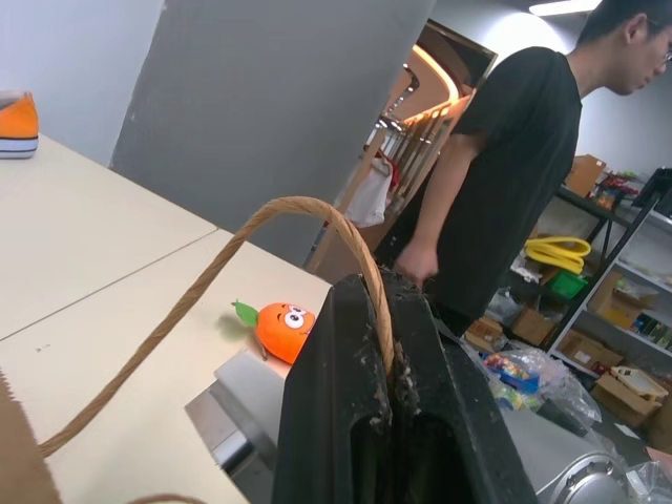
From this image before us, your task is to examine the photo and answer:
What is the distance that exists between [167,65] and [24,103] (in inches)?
15.22

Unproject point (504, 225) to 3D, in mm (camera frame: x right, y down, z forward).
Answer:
(396, -67, 976)

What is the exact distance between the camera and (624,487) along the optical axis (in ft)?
0.542

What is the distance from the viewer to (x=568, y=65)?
3.000 feet

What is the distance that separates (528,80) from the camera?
35.02 inches

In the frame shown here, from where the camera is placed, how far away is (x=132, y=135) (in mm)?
886

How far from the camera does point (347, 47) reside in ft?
2.988

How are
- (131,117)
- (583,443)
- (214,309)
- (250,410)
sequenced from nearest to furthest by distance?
(250,410) < (583,443) < (214,309) < (131,117)

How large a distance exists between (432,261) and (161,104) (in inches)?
27.74

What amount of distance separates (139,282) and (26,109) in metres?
0.312

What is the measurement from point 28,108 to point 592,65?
43.14 inches

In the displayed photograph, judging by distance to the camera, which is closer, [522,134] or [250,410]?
[250,410]

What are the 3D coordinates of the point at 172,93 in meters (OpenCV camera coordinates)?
(-0.345, -0.337, 0.869)

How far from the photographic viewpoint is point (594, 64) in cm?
94.0

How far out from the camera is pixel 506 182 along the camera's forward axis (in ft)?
3.120

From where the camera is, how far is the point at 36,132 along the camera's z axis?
53.0cm

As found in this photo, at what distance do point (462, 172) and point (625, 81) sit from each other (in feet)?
1.417

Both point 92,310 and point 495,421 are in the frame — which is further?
point 92,310

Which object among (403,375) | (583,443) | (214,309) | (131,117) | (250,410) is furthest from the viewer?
(131,117)

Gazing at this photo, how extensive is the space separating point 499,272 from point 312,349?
104.2cm

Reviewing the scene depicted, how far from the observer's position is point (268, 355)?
1.308 feet

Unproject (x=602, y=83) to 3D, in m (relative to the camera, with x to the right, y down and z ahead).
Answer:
(0.628, -0.403, 0.969)
